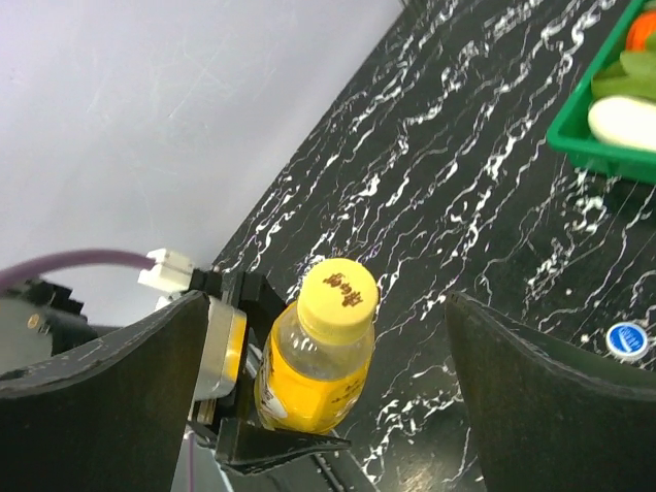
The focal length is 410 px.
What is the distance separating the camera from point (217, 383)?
18.0cm

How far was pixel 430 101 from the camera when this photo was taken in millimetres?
641

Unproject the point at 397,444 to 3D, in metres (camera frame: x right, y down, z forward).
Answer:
(0.077, 0.218, 0.439)

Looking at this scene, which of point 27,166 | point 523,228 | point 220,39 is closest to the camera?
point 523,228

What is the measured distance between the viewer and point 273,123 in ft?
2.638

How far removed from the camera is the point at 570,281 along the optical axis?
15.93 inches

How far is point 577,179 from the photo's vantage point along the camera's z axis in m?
0.445

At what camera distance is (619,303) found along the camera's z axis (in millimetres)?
370

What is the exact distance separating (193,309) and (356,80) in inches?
29.52

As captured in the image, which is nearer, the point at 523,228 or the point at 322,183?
the point at 523,228

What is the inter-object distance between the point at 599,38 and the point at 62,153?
0.790m

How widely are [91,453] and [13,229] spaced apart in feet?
2.448

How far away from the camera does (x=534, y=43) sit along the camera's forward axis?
56.5cm

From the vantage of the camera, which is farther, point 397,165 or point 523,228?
point 397,165

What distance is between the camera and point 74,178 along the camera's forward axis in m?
0.668

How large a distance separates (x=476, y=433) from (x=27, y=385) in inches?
4.38

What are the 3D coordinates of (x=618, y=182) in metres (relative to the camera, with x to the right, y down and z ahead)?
(0.306, -0.067, 0.418)

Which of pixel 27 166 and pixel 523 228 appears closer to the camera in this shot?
pixel 523 228

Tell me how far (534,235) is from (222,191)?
581 mm

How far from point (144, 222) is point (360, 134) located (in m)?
0.431

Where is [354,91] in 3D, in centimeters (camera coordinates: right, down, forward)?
(5.1, -29.8, 77.9)

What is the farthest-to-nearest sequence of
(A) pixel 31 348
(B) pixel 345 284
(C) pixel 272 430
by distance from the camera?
(C) pixel 272 430, (A) pixel 31 348, (B) pixel 345 284

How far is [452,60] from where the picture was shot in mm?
653
